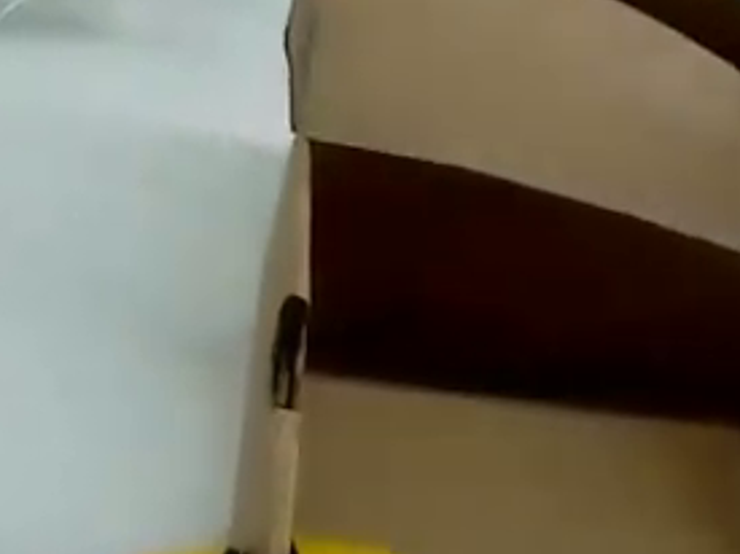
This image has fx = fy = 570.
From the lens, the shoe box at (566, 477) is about 21 centimeters away.
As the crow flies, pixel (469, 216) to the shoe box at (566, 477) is 11 centimeters.
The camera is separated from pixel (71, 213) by 23 centimeters.
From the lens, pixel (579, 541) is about 20 centimeters away.
